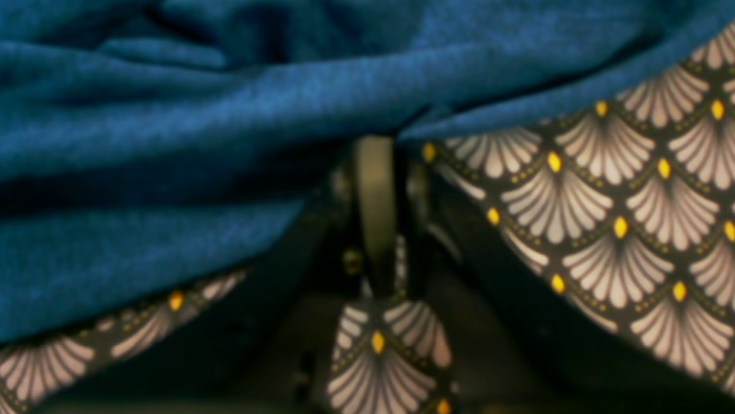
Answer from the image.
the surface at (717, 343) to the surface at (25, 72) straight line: 22.0 cm
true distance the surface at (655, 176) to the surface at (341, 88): 10.3 cm
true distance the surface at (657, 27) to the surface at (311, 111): 11.2 cm
